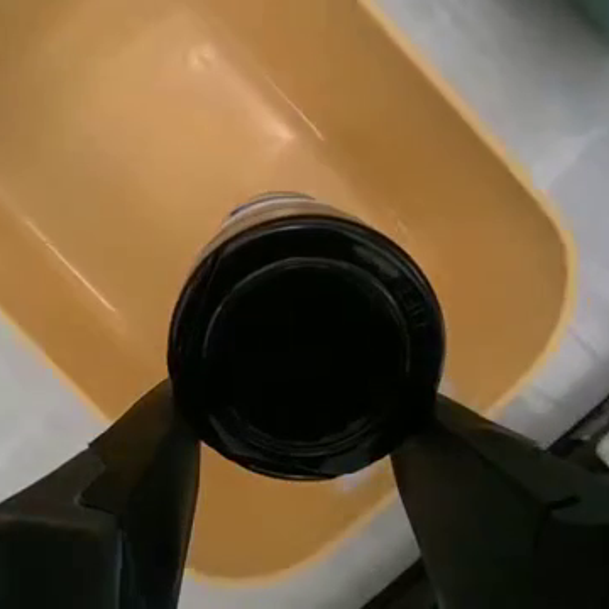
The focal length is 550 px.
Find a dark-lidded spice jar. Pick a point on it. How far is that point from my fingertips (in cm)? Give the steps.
Where the fingertips would meet: at (294, 399), depth: about 10.9 cm
Dark-lidded spice jar: at (303, 347), depth: about 8.2 cm
Forward = object depth - fingertip depth = 8.2 - 10.9 = -2.7 cm
Right of the fingertips: about -0.1 cm
Down from the fingertips: about -1.2 cm
Distance = sqrt(forward^2 + right^2 + down^2) = sqrt((-2.7)^2 + (-0.1)^2 + (-1.2)^2) = 3.0 cm
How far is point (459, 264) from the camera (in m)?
0.19
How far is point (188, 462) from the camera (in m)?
0.09
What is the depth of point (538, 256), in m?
0.15
